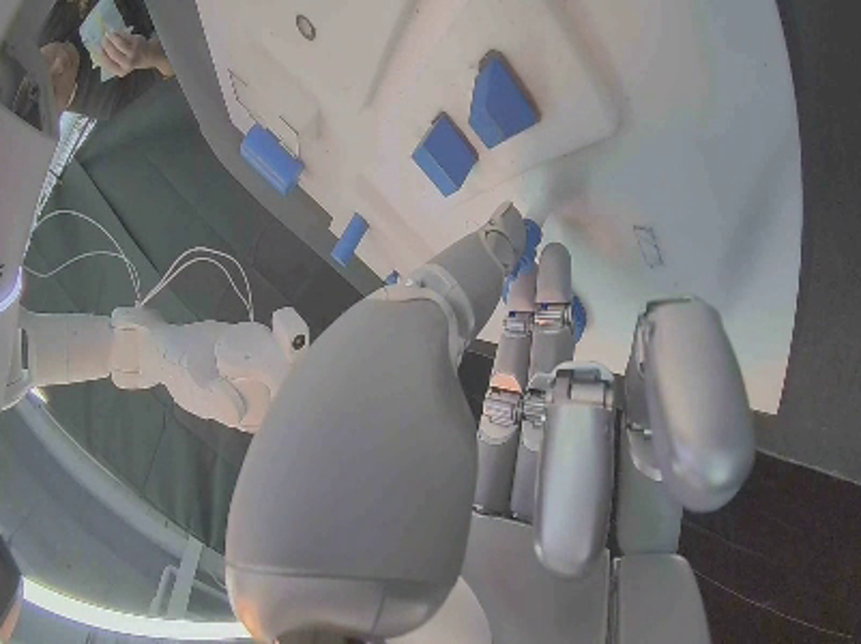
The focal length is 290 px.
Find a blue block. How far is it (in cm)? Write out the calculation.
Pixel: (445, 155)
Endpoints: (426, 136), (467, 177)
Apparent size = sqrt((467 - 426)**2 + (177 - 136)**2) = 58 px
True size ~ 2.1 cm
Distance from the camera = focal length * true size / apparent size = 290 * 2.1 / 58 = 10.5 cm
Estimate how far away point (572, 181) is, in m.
0.102
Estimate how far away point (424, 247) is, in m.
0.226
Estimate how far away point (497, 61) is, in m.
0.072
